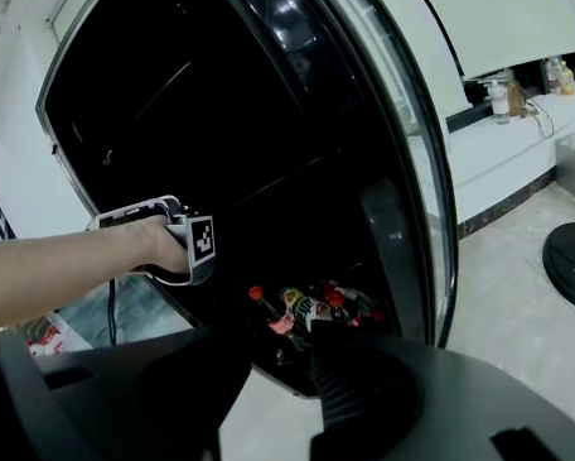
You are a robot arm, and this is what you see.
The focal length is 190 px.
lens-to-point at [188, 240] distance - 0.178 meters.
extra camera distance the point at [204, 278] compared to the point at [389, 113] - 0.111 meters.
depth to the point at [392, 282] - 0.187 meters.
camera range to the point at [380, 245] - 0.168 meters.
the point at [389, 113] to the point at [383, 238] dist - 0.103 meters.
